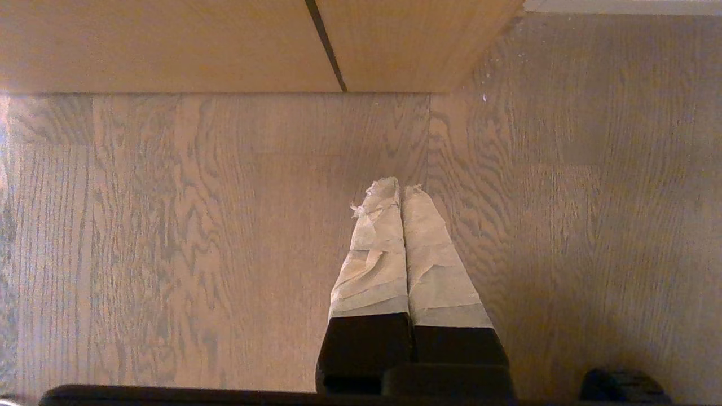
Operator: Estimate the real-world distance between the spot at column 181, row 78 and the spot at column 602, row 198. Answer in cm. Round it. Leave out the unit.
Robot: 62
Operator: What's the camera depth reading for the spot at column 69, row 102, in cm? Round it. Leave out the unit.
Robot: 57
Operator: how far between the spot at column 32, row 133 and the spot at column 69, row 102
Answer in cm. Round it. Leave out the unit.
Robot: 8
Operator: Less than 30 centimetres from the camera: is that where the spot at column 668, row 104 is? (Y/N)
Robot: N
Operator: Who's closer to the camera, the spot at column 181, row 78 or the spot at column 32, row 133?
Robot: spot at column 181, row 78
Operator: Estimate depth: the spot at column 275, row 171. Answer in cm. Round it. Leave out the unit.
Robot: 57
